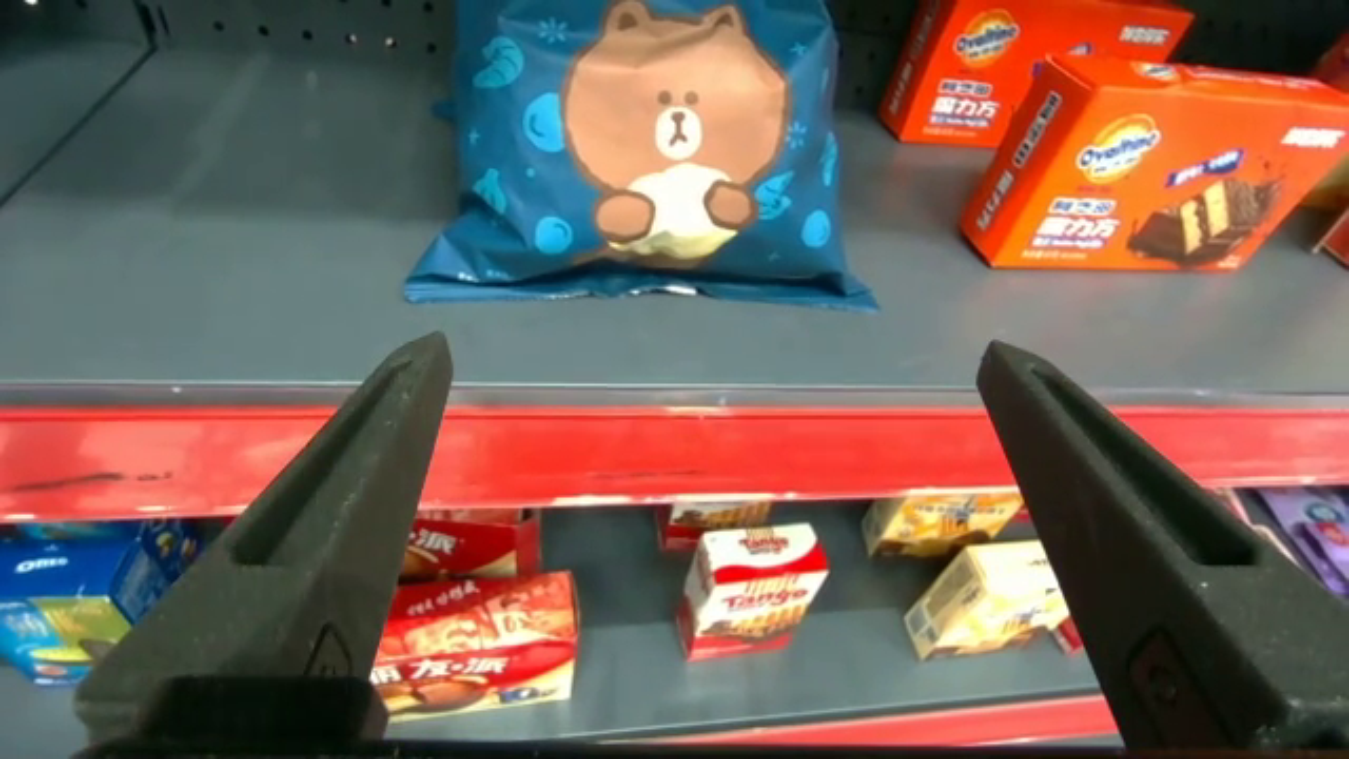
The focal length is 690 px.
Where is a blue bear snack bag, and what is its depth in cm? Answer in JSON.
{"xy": [643, 106], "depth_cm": 27.7}
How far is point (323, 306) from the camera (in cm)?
28.5
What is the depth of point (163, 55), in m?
0.41
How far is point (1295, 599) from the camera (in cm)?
7.3
